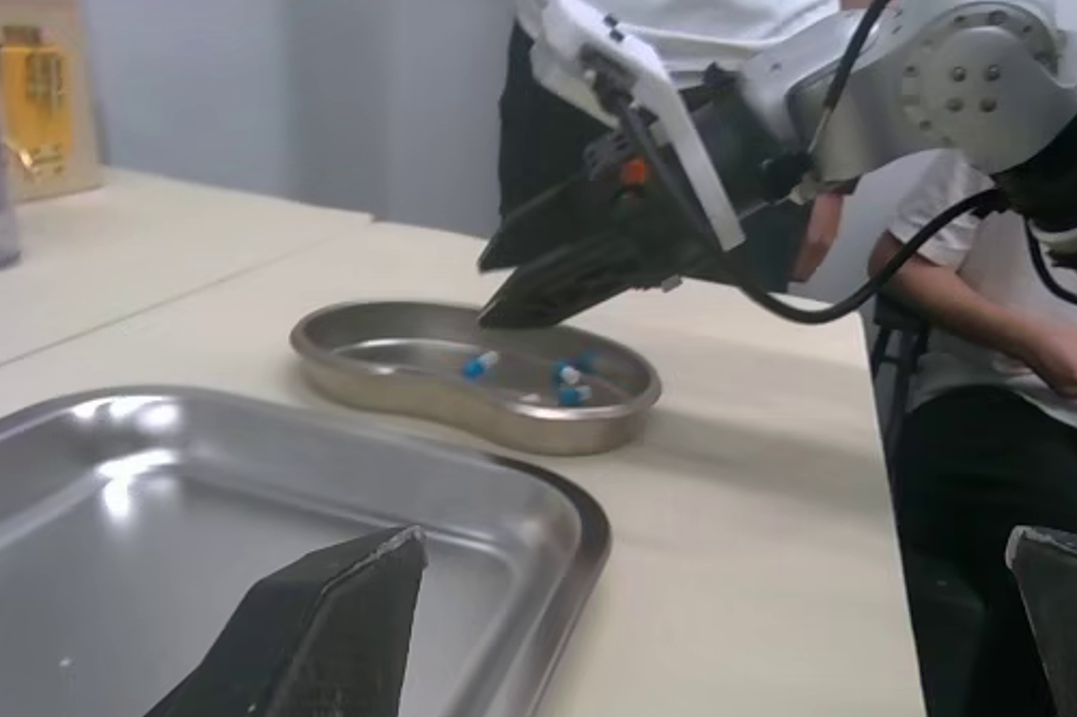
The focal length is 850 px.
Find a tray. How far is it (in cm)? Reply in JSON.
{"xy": [373, 375], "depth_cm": 36.4}
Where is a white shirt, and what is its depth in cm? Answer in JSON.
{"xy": [703, 9], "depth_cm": 89.2}
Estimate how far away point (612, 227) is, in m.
0.323
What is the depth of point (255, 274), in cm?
52.3
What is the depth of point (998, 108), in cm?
30.3
